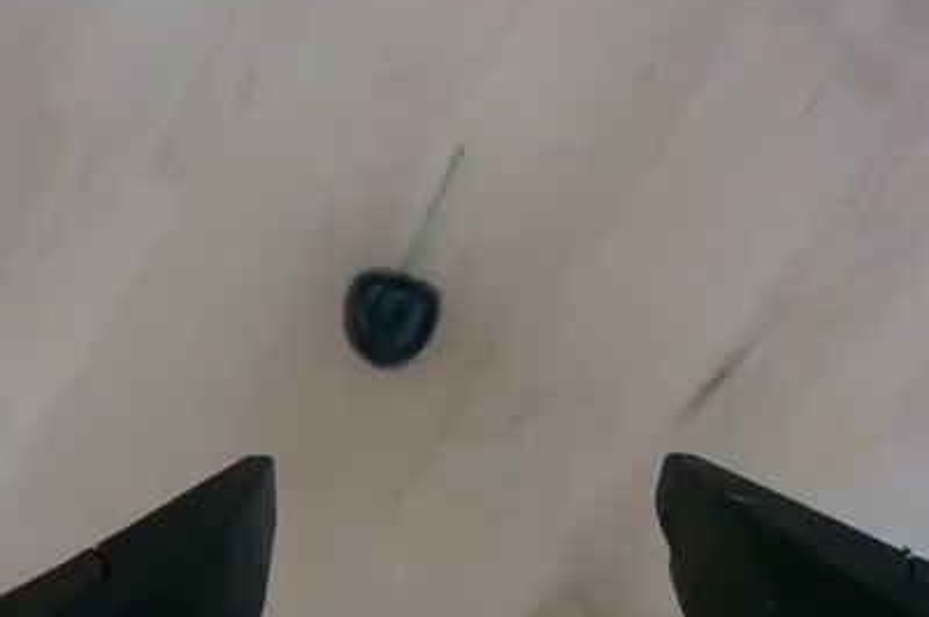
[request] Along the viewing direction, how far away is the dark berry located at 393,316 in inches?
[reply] 7.8 inches.
